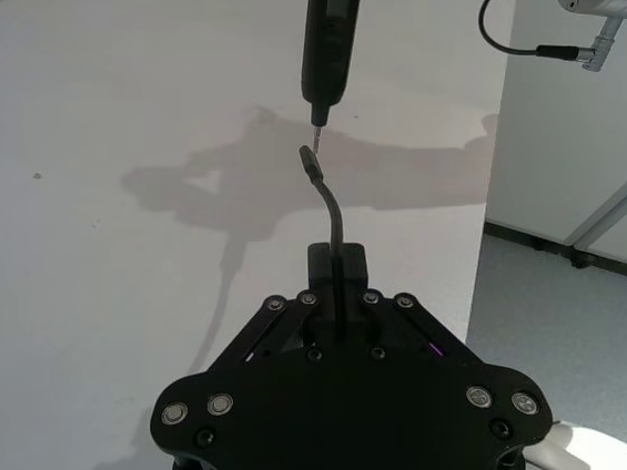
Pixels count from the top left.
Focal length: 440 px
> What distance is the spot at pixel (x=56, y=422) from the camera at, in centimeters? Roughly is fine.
It's about 23 cm away.
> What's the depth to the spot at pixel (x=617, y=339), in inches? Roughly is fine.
39 in or so.
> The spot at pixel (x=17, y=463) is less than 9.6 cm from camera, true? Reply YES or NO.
NO
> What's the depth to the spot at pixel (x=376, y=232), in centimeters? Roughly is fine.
Its depth is about 32 cm.
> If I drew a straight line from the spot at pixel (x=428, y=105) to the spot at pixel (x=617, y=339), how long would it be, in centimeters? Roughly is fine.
~92 cm
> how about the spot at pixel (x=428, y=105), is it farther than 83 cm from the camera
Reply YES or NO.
NO
